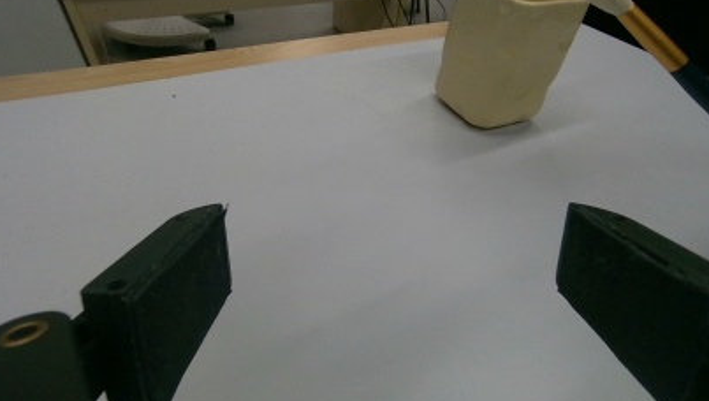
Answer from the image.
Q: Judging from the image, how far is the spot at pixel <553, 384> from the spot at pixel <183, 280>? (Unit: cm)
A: 18 cm
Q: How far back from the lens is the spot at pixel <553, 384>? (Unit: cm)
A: 18 cm
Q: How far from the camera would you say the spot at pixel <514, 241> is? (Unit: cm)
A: 25 cm
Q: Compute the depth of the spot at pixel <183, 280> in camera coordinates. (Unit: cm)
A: 7 cm
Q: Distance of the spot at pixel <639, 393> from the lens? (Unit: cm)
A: 18 cm
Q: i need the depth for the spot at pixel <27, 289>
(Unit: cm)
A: 19 cm
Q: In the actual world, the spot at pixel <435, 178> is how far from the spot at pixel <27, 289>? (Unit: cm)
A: 25 cm
